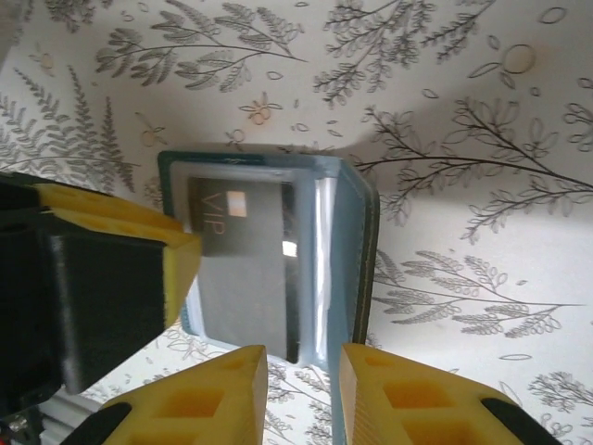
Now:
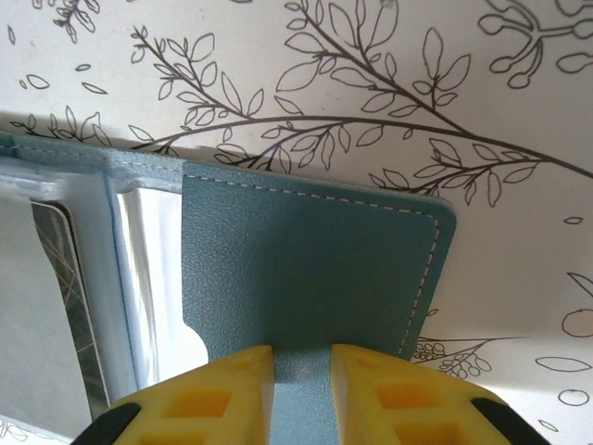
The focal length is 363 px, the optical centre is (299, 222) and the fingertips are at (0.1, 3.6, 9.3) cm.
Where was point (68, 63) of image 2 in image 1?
[323, 119]
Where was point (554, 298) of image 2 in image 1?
out of view
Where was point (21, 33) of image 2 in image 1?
[302, 103]
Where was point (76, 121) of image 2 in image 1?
[318, 149]
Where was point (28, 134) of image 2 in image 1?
[283, 153]
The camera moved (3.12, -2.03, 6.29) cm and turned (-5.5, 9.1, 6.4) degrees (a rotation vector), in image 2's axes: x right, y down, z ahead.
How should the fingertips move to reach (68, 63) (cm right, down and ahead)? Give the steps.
Same point in image 1: (323, 119)
Lens distortion: small
Corrected for the turn = (323, 119) rotated by (5.5, -9.1, -6.4) degrees = (251, 81)
Shift in x = 251 − 68 = 183 px
Pixels from centre = 251 − 299 = -48 px
Depth = (focal length × move right − pixels from centre × move ahead) ÷ shift = (363 × 3.12 − (-48) × 6.29) ÷ 183 = (1132.56 − (-301.92)) ÷ 183 = 1434.48 ÷ 183 = 7.8 cm
Right of the camera = (x − centre x) × depth ÷ focal length = (68 − 299) × 7.8 ÷ 363 = -5.0 cm
Down from the camera = (y − centre y) × depth ÷ focal length = (63 − 222) × 7.8 ÷ 363 = -3.4 cm
Offset = (right, down, depth) − fingertips = (-5.0, -3.4, 7.8) − (0.1, 3.6, 9.3) = (-5.1, -7.0, -1.5) cm
Between the fingers? no
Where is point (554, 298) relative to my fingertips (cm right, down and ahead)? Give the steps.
Same point in image 1: out of view, so can't triangulate
Depth by eye ≈ 7.7 cm
Right of the camera = (x − centre x) × depth ÷ focal length = (554 − 299) × 7.7 ÷ 363 = 5.4 cm
Down from the camera = (y − centre y) × depth ÷ focal length = (298 − 222) × 7.7 ÷ 363 = 1.6 cm
Offset = (right, down, depth) − fingertips = (5.4, 1.6, 7.7) − (0.1, 3.6, 9.3) = (5.3, -2.0, -1.6) cm
Between the fingers? no
